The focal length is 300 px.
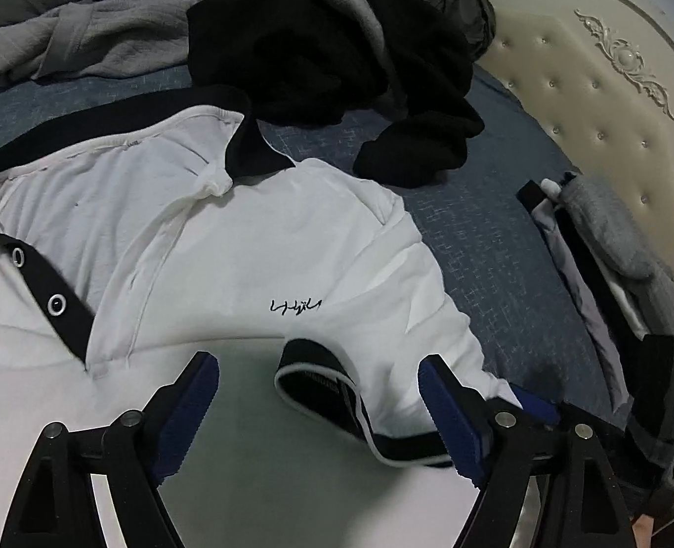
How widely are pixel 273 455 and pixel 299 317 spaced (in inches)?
2.91

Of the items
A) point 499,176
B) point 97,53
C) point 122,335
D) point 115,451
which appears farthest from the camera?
point 499,176

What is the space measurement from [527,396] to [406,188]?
0.214m

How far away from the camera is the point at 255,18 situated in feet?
0.580

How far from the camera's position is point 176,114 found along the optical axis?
0.627ft

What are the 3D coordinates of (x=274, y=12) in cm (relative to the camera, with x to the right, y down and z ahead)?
(-4.3, -20.3, 16.8)

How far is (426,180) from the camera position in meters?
0.282

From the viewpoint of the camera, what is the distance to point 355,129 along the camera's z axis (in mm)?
300

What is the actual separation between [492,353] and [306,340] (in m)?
0.167

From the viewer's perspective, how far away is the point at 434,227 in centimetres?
26.6

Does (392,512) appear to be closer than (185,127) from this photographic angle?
Yes

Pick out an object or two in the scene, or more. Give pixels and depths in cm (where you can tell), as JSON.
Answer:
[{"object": "black garment", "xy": [330, 58], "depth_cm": 22.7}, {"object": "blue bedspread", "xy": [488, 251], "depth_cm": 28.7}, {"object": "tufted headboard", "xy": [587, 82]}, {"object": "white polo shirt", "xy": [228, 280], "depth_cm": 15.3}, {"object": "black-trimmed sleeve cuff", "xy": [316, 379]}]

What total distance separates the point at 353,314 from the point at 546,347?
239 mm

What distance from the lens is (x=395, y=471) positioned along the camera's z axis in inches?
5.68

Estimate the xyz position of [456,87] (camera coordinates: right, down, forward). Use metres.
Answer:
(0.147, -0.222, 0.296)

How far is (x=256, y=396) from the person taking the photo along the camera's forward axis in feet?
0.454

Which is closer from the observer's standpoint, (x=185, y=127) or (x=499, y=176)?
(x=185, y=127)

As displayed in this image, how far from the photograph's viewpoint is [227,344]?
14.2cm
